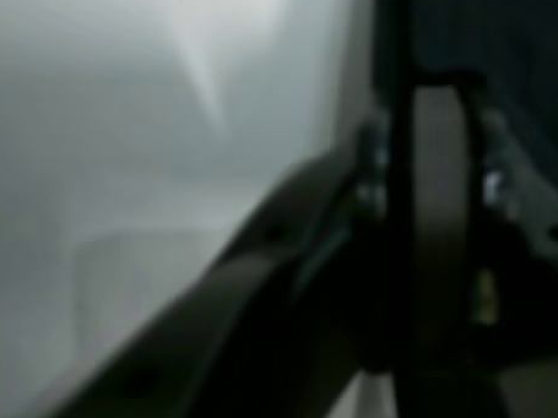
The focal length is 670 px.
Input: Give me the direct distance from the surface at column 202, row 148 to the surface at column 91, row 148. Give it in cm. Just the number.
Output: 3.4
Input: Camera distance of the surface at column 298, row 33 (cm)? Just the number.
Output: 18.2
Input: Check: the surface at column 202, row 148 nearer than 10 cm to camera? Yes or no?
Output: No.
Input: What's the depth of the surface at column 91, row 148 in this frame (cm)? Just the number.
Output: 20.7
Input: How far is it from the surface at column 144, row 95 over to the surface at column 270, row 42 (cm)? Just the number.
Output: 4.0
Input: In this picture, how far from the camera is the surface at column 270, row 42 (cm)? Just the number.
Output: 18.5
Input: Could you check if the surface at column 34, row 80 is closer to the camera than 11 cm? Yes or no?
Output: No.
